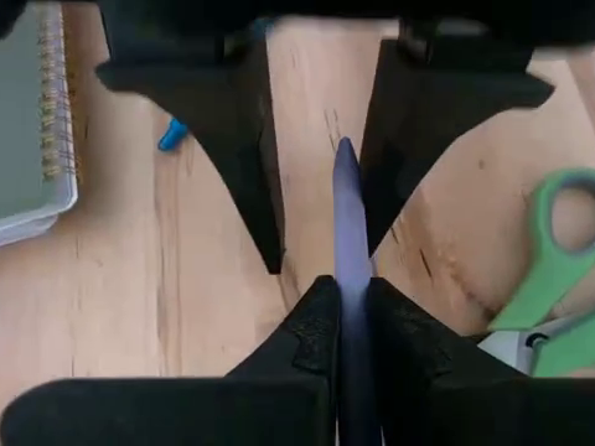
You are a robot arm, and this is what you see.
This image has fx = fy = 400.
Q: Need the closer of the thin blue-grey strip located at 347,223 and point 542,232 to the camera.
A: The thin blue-grey strip located at 347,223
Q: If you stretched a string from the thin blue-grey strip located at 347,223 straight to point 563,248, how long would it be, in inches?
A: 4.5 inches
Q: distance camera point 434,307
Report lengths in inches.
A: 6.9 inches
